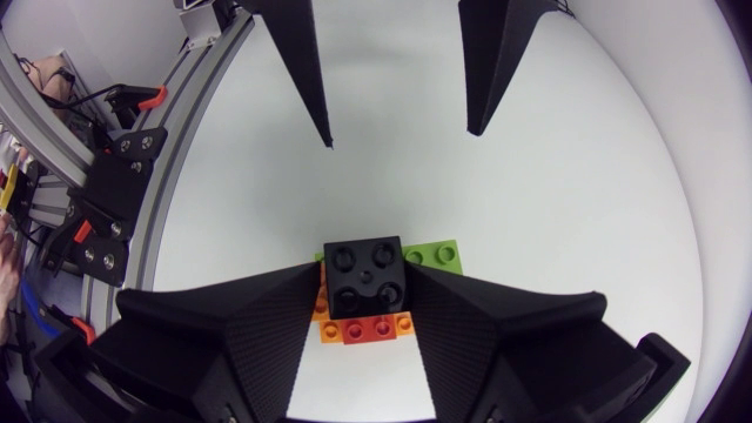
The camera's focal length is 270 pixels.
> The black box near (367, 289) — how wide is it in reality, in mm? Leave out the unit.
39
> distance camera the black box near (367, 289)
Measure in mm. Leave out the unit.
128
